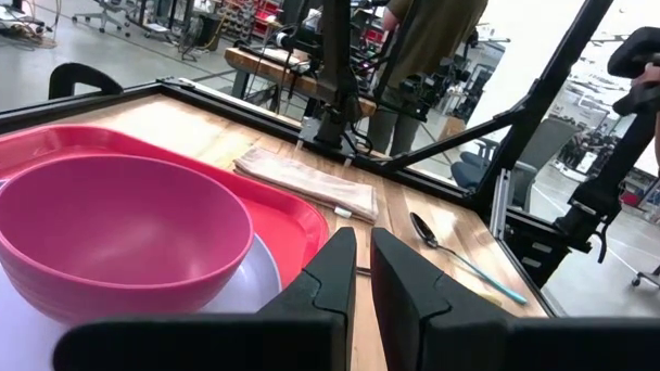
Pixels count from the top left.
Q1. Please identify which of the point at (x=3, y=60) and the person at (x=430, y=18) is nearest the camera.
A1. the person at (x=430, y=18)

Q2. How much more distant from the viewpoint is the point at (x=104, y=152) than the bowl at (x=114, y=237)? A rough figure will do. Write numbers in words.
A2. seventeen centimetres

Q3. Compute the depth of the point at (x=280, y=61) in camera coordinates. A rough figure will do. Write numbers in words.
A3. one hundred eighty-two centimetres

